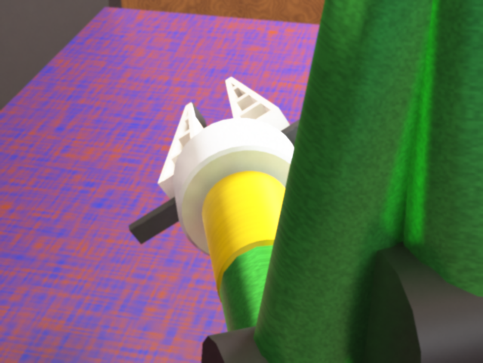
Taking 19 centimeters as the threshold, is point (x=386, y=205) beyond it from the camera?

Yes

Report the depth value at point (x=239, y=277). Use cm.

39.0

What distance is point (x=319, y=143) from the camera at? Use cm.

28.7

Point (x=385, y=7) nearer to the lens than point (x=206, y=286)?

Yes

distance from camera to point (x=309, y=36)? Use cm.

99.6

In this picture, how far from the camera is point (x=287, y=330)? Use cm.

31.6

